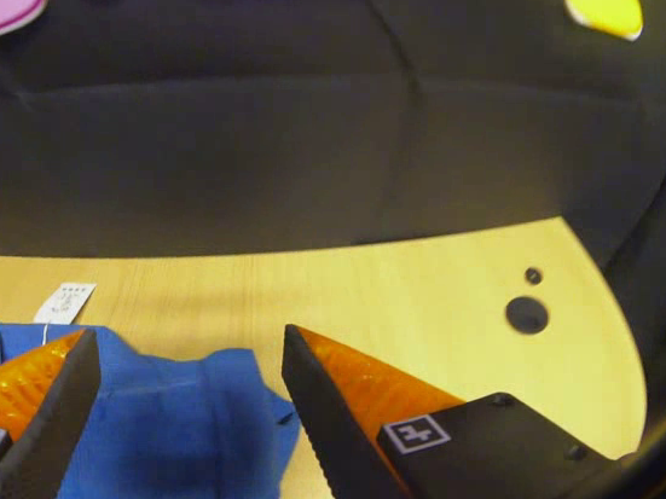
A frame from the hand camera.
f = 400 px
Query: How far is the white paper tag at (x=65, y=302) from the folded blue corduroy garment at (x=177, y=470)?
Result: 23.4 cm
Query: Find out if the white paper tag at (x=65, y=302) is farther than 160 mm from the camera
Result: yep
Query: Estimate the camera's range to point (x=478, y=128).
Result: 30.3 cm
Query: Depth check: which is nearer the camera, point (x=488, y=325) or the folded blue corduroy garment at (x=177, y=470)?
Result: the folded blue corduroy garment at (x=177, y=470)
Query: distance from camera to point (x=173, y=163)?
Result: 27.6 cm
